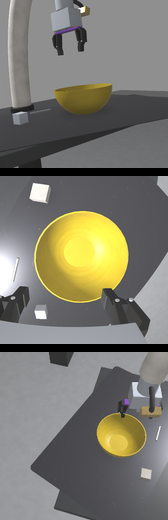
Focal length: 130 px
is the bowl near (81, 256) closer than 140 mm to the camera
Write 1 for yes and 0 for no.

0

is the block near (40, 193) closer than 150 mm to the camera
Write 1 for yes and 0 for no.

0

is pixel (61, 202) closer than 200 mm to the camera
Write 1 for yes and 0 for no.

0

